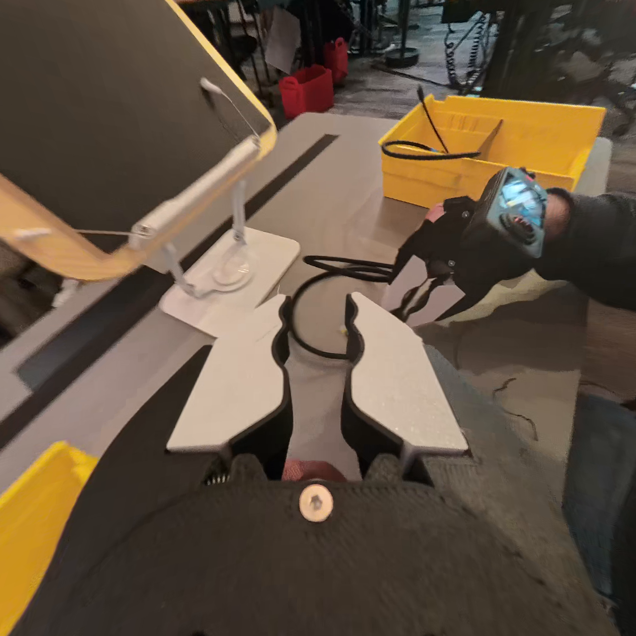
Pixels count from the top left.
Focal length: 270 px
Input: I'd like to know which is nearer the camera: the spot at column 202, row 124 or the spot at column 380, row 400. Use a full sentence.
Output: Between the spot at column 202, row 124 and the spot at column 380, row 400, the one closer to the camera is the spot at column 380, row 400.
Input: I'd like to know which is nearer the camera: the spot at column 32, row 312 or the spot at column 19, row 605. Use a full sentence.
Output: Between the spot at column 32, row 312 and the spot at column 19, row 605, the one closer to the camera is the spot at column 19, row 605.
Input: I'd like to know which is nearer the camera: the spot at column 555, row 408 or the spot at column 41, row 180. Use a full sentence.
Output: Between the spot at column 555, row 408 and the spot at column 41, row 180, the one closer to the camera is the spot at column 41, row 180.
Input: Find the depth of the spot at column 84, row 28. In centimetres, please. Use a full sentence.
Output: From the viewpoint of this photo, the spot at column 84, row 28 is 28.3 cm away.
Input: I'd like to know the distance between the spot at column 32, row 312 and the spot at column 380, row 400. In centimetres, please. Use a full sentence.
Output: Measured point to point, the spot at column 32, row 312 and the spot at column 380, row 400 are 219.0 cm apart.
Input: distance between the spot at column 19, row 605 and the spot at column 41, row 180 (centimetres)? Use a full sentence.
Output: Going straight from the spot at column 19, row 605 to the spot at column 41, row 180 covers 39.6 cm.
